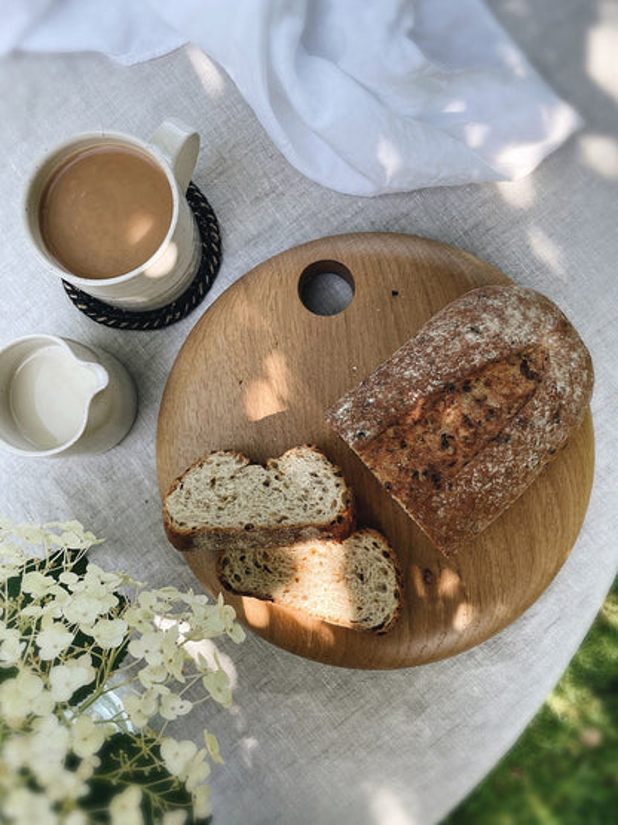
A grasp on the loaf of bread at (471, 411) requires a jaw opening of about 11 cm.
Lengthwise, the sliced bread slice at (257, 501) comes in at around 12 cm.
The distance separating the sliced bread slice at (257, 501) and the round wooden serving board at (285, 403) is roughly 7 cm.
